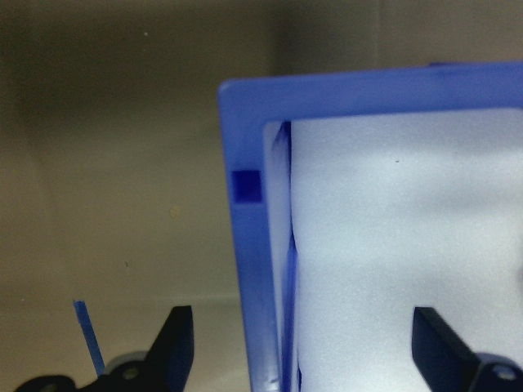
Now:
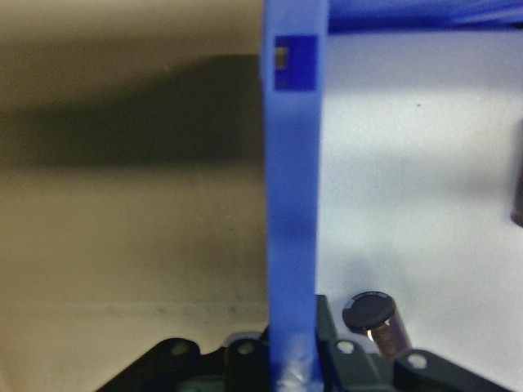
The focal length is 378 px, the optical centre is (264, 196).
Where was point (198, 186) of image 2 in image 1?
out of view
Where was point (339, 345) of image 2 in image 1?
on the gripper
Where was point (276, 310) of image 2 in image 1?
moved
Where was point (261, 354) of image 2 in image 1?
on the gripper
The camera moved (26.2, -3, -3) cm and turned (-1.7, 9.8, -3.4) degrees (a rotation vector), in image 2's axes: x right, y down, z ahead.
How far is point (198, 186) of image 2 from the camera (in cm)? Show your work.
Match in image 1: out of view, so can't triangulate
Depth: about 26.6 cm
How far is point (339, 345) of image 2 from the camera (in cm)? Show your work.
Match in image 1: it moves with the camera, so can't triangulate
Depth: about 11.4 cm
